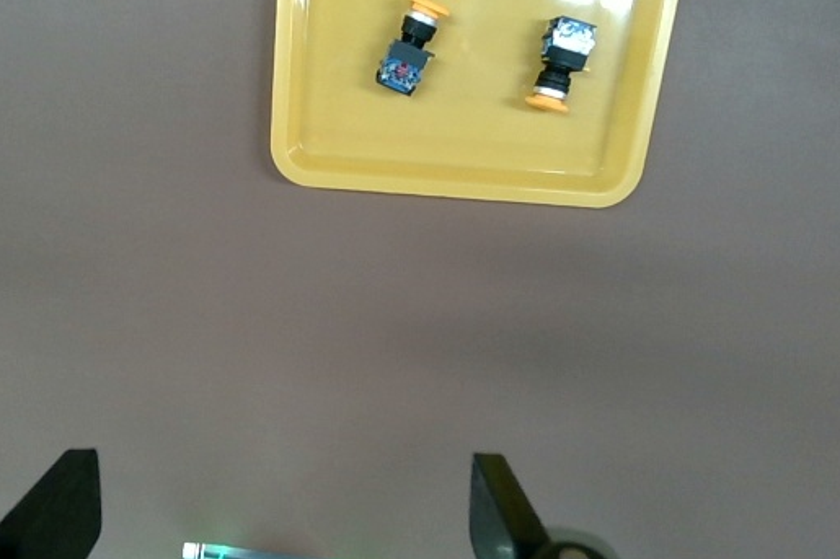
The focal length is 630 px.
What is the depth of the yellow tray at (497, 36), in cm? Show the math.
True size ≈ 33.3 cm
Edge pixels: (278, 19), (665, 49)
Size in the image = √((665 - 278)² + (49 - 19)²) = 388 px
Depth = focal length · true size / size in the image = 630 · 33.3 / 388 = 54.1 cm
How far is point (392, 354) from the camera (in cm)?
64.1
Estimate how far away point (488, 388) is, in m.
0.651
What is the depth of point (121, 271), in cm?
62.0
